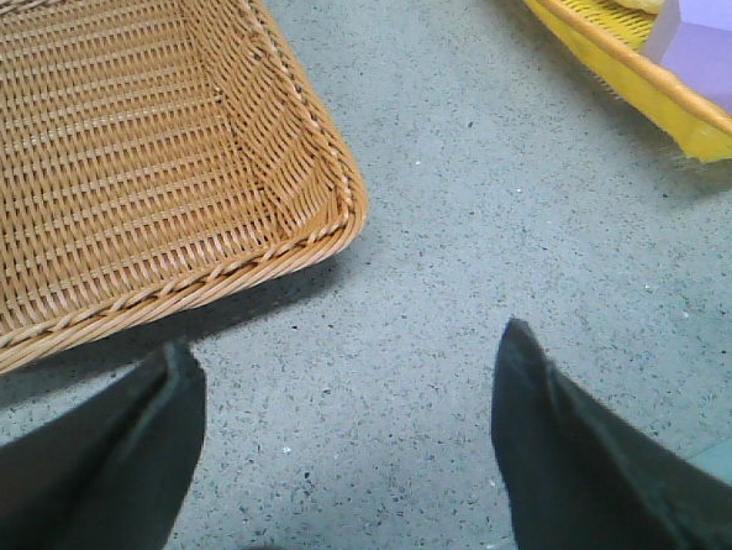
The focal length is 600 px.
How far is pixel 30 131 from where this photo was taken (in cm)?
37.3

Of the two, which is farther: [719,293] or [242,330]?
[719,293]

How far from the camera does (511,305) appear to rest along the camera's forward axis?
1.144ft

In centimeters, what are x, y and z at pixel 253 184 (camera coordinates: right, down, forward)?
(-6.8, -5.4, 36.3)

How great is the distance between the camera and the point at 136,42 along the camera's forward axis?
0.420 m

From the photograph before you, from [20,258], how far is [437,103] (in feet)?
0.930

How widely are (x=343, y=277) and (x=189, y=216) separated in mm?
95

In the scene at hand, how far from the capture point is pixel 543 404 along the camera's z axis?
96 millimetres

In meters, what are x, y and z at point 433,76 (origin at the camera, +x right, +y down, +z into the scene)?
(0.051, -0.148, 0.447)

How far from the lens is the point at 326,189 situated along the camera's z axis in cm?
31.7

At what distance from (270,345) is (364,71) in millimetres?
229

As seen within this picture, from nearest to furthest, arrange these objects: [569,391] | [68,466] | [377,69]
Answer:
[68,466], [569,391], [377,69]

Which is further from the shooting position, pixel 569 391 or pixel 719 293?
pixel 719 293

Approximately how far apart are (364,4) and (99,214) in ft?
0.913

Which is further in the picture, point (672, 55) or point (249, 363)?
point (672, 55)

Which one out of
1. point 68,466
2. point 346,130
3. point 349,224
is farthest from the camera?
point 346,130

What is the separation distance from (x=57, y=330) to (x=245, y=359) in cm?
9.6

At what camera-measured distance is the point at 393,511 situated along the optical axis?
0.943ft

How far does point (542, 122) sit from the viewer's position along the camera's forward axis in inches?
16.77

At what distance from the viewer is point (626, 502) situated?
7.4cm

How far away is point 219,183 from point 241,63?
3.11 inches

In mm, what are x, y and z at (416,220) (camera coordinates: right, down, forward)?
(32, -34, 376)

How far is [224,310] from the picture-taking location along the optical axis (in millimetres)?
334
